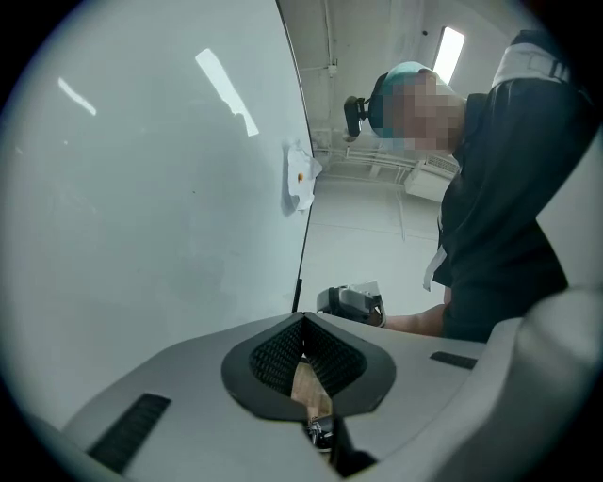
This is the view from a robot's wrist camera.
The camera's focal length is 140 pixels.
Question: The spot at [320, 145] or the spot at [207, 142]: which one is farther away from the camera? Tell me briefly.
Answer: I think the spot at [320, 145].

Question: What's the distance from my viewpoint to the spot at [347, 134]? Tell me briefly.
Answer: The spot at [347, 134] sits about 148cm away.

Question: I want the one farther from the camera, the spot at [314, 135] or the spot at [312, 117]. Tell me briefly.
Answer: It's the spot at [314, 135].

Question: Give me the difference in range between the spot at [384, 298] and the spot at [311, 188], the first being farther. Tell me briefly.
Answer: Around 114cm deeper.

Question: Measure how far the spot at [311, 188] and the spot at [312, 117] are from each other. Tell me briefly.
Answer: 167cm

